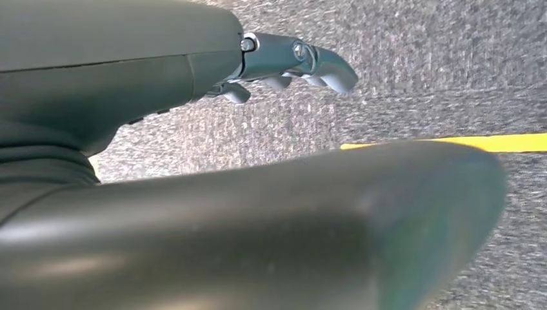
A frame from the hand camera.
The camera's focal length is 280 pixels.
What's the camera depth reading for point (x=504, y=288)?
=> ~15.2 in
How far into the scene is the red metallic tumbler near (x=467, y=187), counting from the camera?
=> can't see any red metallic tumbler
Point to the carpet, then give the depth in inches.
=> (x=419, y=71), 15.6 in
